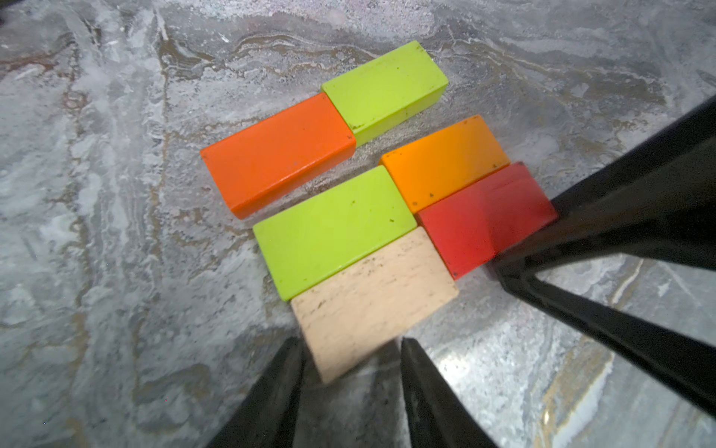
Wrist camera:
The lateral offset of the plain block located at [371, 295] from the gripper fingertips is 0.7cm right.
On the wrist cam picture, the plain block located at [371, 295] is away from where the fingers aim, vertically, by 2.3cm up.
